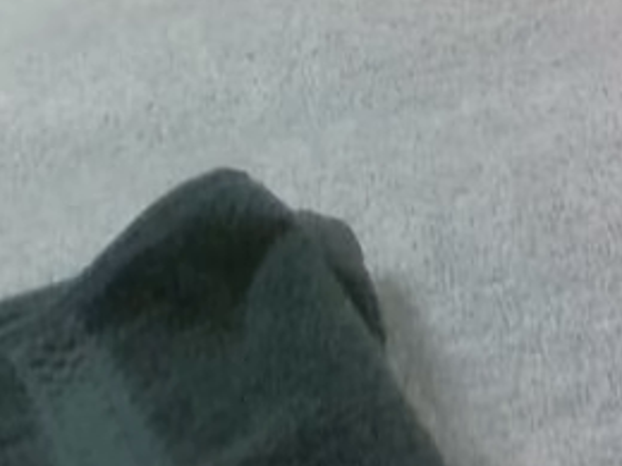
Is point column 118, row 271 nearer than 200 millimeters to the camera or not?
No.
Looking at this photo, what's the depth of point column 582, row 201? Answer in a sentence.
In this image, the depth of point column 582, row 201 is roughly 390 millimeters.
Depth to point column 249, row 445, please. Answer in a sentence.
The depth at point column 249, row 445 is 302 millimeters.
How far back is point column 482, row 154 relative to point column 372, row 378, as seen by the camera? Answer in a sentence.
The additional distance from the camera to point column 482, row 154, beyond point column 372, row 378, is 100 millimeters.
